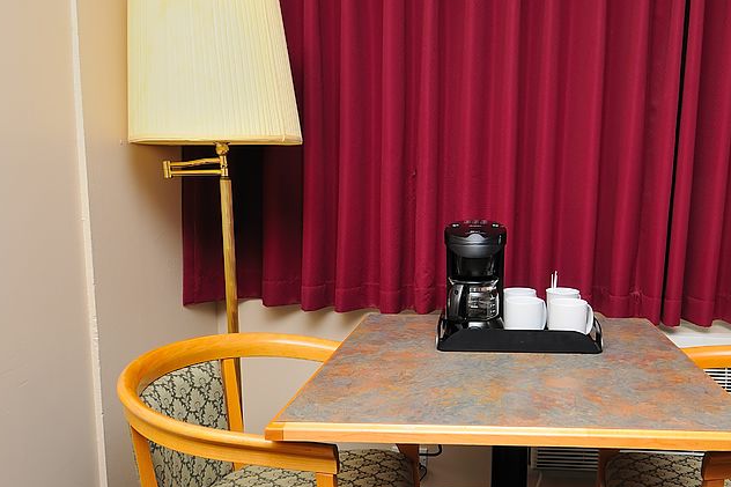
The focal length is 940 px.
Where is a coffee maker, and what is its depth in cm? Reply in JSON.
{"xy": [474, 273], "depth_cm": 210.3}
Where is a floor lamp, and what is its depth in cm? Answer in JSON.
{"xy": [207, 78], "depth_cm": 206.3}
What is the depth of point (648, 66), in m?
2.554
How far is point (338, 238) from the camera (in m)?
2.619
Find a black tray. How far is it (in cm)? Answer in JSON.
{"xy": [517, 339], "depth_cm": 205.1}
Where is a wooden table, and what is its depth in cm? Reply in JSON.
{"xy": [515, 405], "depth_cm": 169.9}
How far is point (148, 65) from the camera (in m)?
2.072
